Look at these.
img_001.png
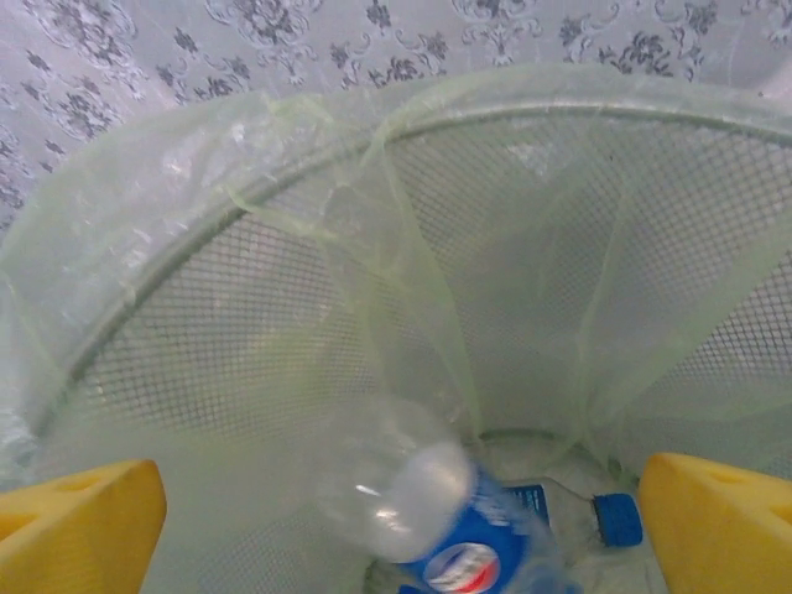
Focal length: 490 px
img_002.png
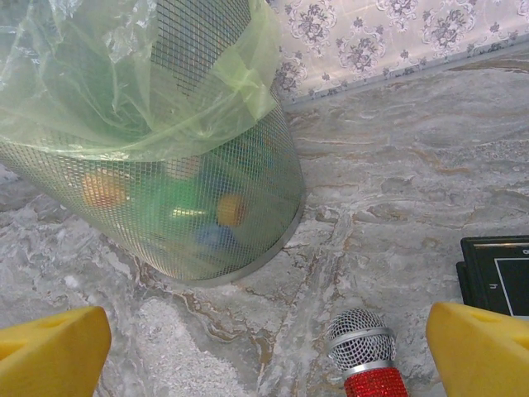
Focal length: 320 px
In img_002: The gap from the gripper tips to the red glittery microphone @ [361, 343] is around 15.3 cm.
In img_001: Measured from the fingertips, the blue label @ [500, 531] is 12.5 cm away.
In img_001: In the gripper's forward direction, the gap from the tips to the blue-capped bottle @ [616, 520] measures 15.3 cm.
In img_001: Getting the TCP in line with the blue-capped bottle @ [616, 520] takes 14.3 cm to the right and 19.6 cm down.
